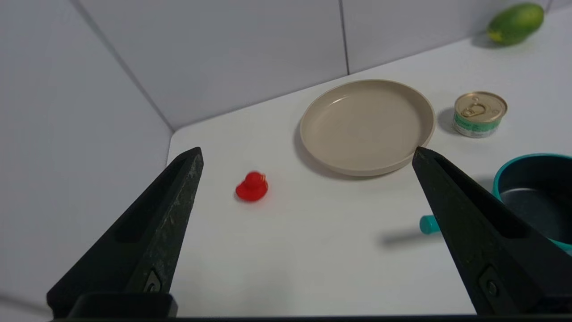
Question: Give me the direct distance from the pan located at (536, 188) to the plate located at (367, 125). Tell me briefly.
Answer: Somewhere around 0.237 m.

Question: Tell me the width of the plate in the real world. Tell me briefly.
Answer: I'd estimate 0.206 m.

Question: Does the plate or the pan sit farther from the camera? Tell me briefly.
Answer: That would be the plate.

